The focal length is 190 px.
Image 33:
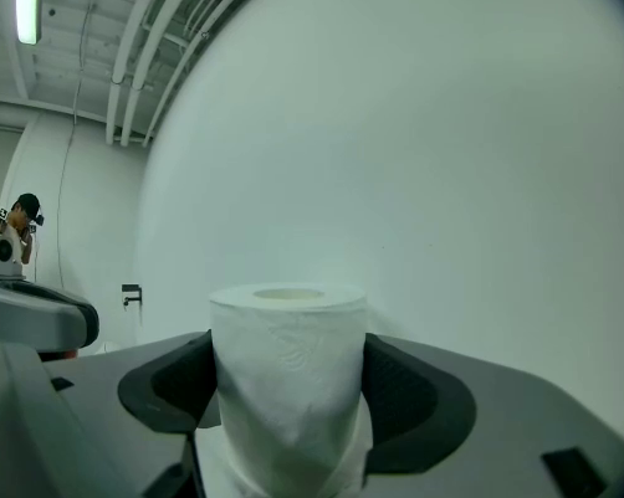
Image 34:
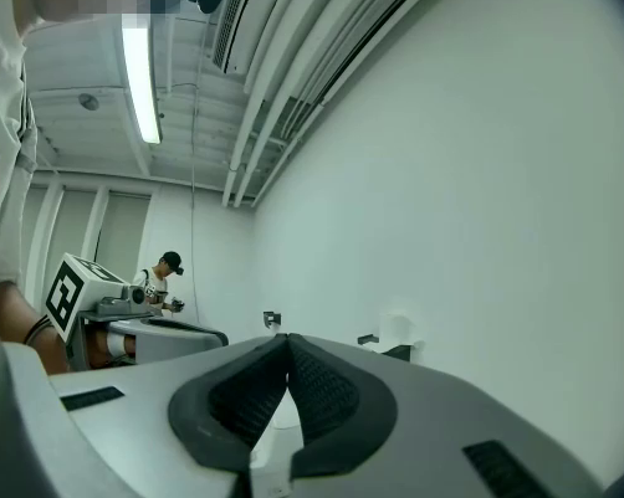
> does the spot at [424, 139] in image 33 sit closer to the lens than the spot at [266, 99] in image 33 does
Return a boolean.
true
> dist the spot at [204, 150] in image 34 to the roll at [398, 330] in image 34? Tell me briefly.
About 2.590 m.
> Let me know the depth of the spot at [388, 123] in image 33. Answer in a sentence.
It's roughly 0.136 m from the lens.
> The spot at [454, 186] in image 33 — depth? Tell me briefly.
Approximately 0.108 m.
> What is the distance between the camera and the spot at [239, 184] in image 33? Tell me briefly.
0.256 m or so.
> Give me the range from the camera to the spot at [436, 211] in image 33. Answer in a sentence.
That's 0.115 m.
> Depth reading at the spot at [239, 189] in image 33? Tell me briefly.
0.253 m or so.
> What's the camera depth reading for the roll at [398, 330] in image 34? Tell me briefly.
Maybe 0.626 m.
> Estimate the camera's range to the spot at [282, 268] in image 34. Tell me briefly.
About 1.658 m.
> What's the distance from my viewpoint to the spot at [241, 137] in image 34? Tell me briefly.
Close to 1.383 m.
